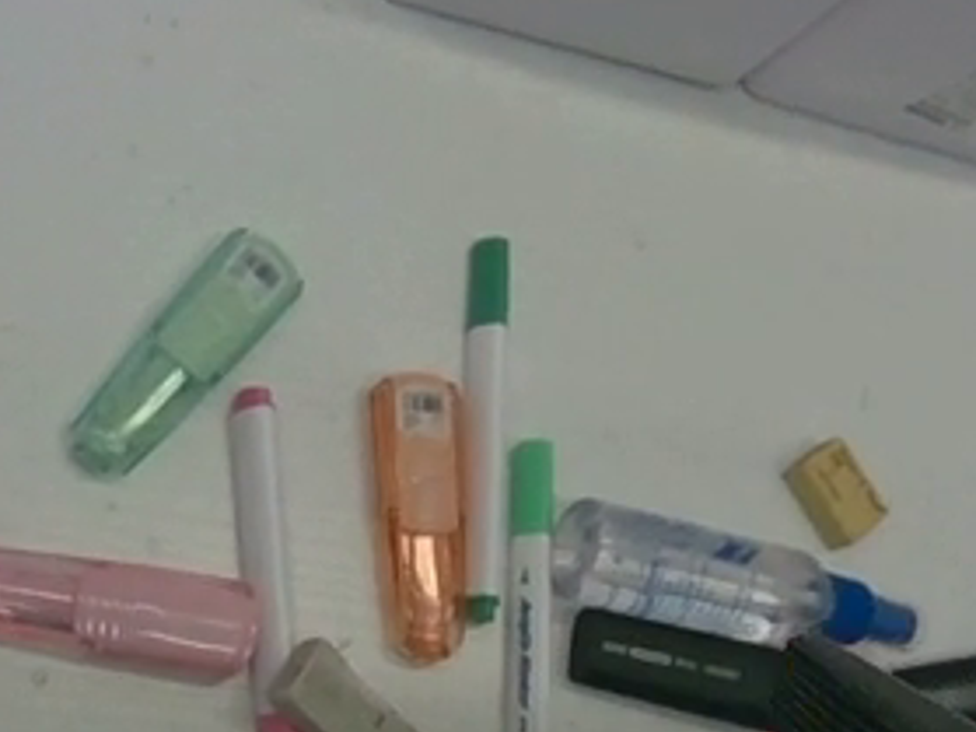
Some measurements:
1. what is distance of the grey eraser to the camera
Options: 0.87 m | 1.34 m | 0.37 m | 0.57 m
0.37 m
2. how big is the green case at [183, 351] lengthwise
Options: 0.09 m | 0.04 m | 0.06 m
0.09 m
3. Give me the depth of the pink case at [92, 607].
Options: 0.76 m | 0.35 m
0.35 m
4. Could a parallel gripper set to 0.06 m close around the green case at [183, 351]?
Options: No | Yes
Yes
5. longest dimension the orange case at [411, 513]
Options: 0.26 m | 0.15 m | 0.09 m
0.09 m
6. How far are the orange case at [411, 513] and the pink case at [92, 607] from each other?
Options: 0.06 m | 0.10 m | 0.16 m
0.10 m
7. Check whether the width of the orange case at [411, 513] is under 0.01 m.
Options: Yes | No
No
